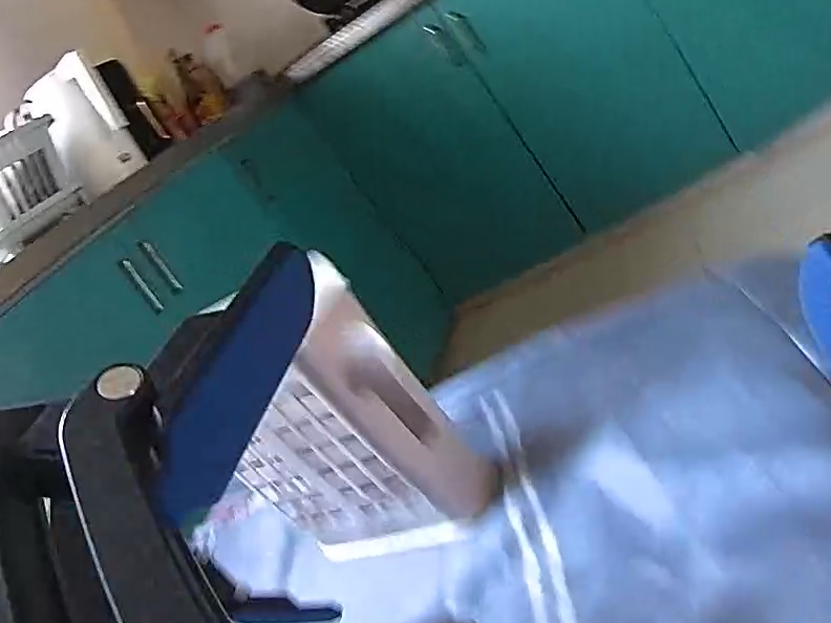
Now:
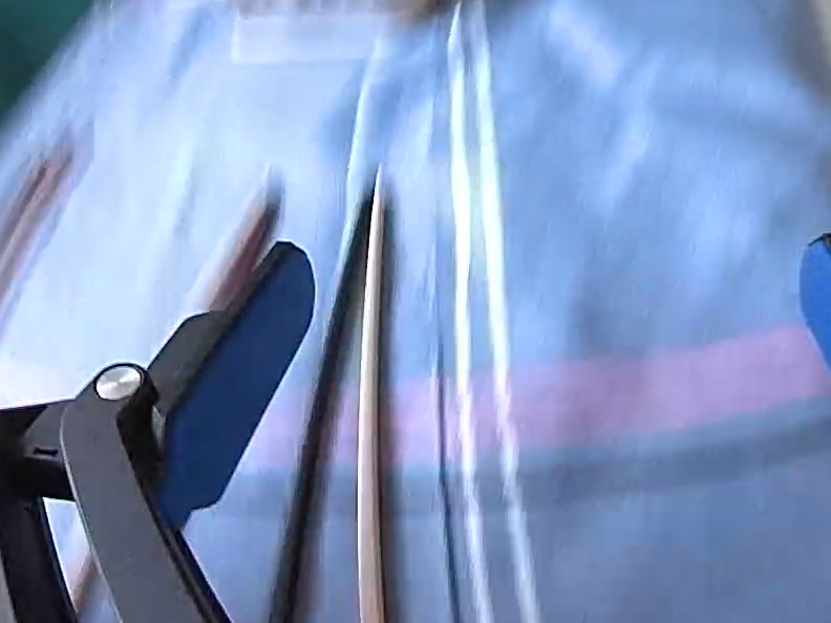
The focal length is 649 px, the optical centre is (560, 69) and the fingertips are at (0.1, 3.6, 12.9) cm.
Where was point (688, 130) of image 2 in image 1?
[753, 543]
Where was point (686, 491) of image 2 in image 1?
out of view
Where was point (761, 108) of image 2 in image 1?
[817, 494]
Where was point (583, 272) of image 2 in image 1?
out of view
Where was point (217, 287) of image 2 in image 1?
out of view
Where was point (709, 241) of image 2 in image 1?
out of view
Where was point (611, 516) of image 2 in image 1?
out of view
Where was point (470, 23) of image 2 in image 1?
[525, 506]
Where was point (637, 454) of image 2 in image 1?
out of view
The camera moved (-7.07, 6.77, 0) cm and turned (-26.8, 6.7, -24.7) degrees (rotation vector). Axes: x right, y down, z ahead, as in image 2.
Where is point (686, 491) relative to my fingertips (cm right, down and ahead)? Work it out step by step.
In image 1: out of view, so can't triangulate
Depth ~ 16.0 cm
Right of the camera ~ 3.7 cm
Down from the camera ~ 12.5 cm
Offset = (right, down, depth) - fingertips = (3.7, 12.5, 16.0) - (0.1, 3.6, 12.9) = (3.6, 8.9, 3.1) cm
If I closed now, would that point be between the fingertips? no
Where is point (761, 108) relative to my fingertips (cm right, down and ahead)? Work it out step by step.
In image 1: (817, 494)
Lens distortion: significant, but it mostly cancels in the depth
With the camera's turn undone = (817, 494) rotated by (26.8, -6.7, 24.7) degrees = (595, 182)
Parallax in x = 595 - 761 = -166 px
Pixels from centre = 595 - 560 = 35 px
Depth = (focal length * move right - pixels from centre * move ahead) / parallax = (649 * (-7.07) - 35 * 0) / (-166) = (-4588.43 - 0) / (-166) = -4588.43 / (-166) = 27.6 cm
Right of the camera ~ 8.9 cm
Down from the camera ~ 1.7 cm
Offset = (right, down, depth) - fingertips = (8.9, 1.7, 27.6) - (0.1, 3.6, 12.9) = (8.8, -1.9, 14.7) cm
If I closed now, would that point be between the fingertips? no
